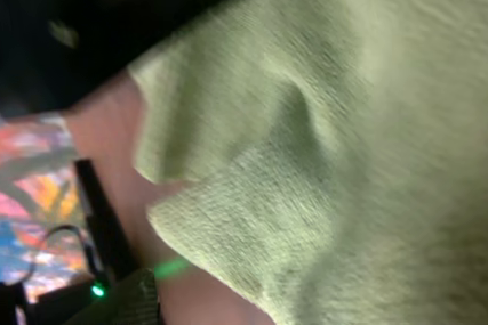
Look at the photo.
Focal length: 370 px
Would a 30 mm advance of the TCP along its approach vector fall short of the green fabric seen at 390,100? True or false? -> False.
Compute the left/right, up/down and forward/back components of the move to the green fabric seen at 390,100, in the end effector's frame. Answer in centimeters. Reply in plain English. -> In the end effector's own frame, reaching the green fabric seen at 390,100 takes a move of 3.0 cm right, 4.8 cm up and 1.3 cm forward.
